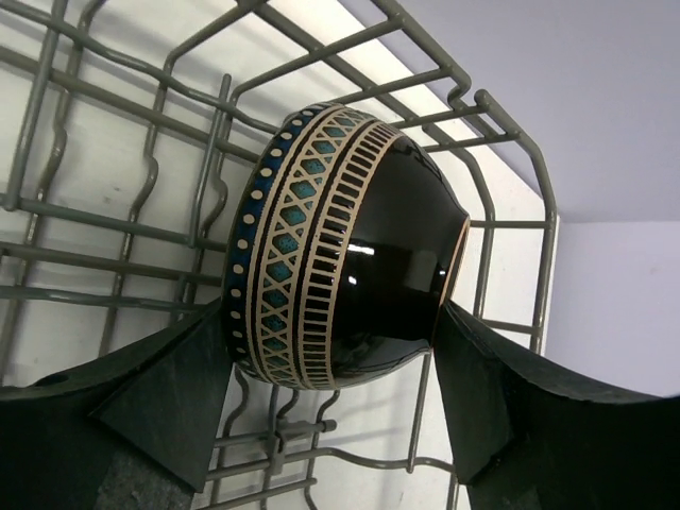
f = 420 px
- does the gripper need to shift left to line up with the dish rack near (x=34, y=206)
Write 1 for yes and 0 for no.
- 1
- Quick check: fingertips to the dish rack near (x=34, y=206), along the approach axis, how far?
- 1.2 centimetres
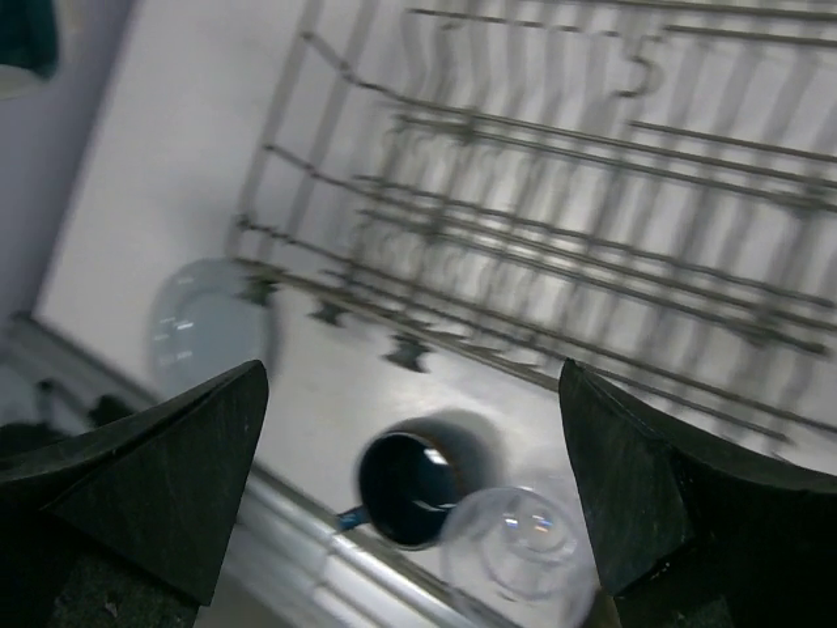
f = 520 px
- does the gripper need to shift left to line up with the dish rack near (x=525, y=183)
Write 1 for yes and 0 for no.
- 0
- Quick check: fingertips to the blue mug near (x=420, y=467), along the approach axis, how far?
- 7.9 centimetres
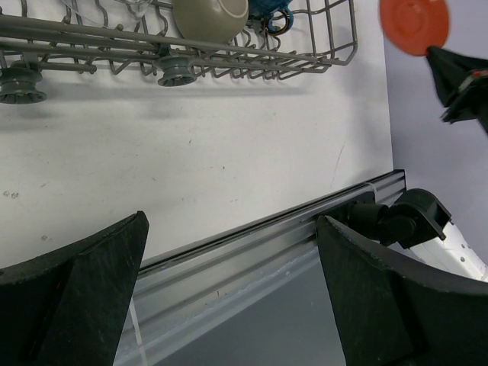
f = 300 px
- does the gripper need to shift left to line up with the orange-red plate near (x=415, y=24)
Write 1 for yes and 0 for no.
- 0
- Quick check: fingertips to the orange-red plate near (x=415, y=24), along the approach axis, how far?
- 34.8 centimetres
